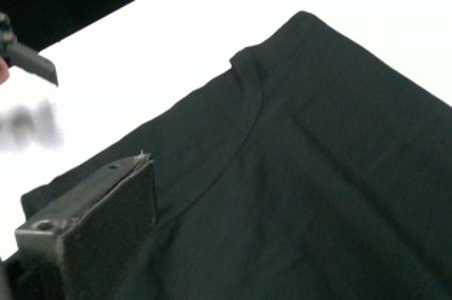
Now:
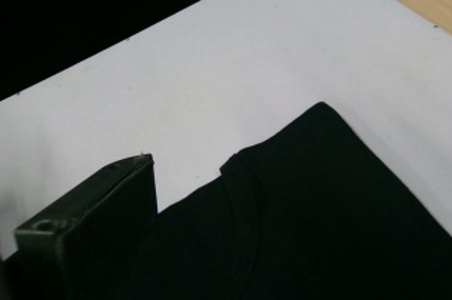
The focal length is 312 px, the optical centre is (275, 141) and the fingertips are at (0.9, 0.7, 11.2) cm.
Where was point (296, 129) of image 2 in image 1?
[285, 32]
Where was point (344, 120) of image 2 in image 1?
[327, 25]
